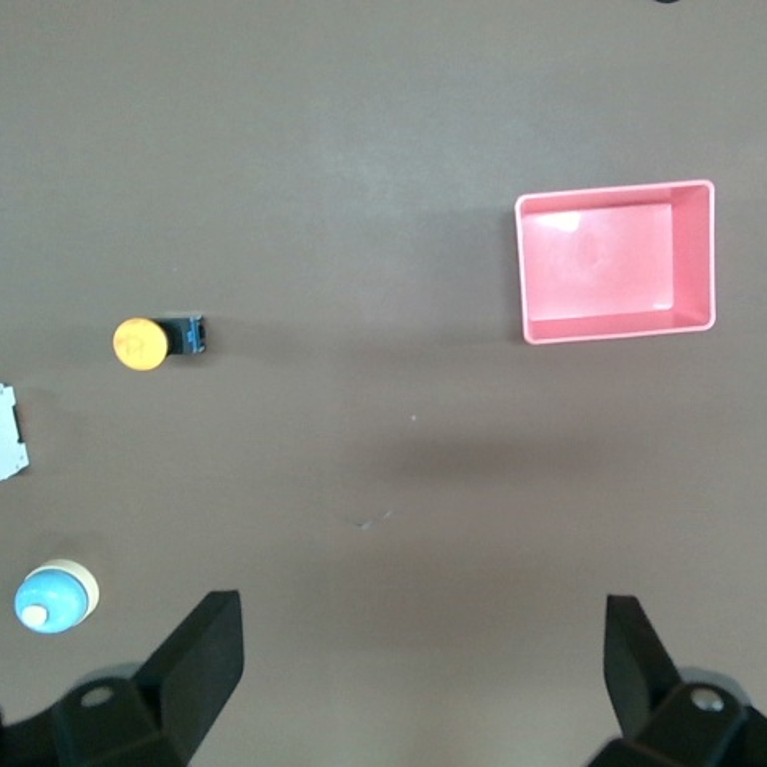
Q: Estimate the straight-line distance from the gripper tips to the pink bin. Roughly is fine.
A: 416 millimeters
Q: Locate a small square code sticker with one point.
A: No small square code sticker in this image
